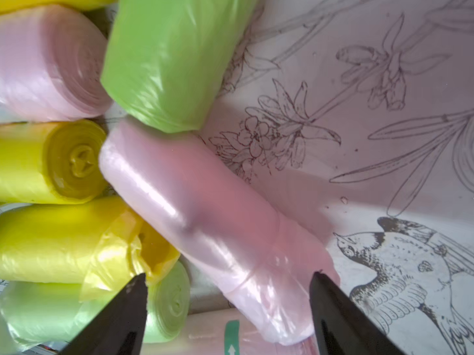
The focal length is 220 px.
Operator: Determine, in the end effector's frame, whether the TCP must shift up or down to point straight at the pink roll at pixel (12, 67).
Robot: Go up.
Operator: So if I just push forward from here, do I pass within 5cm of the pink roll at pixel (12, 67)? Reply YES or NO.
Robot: NO
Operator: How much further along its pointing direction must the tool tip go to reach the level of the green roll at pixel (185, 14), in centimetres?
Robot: The green roll at pixel (185, 14): 3.1cm.
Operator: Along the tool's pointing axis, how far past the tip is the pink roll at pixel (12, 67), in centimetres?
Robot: That'd be 4.4cm.
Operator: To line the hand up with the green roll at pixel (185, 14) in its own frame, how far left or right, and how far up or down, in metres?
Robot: Move 0.017m left and 0.098m up.
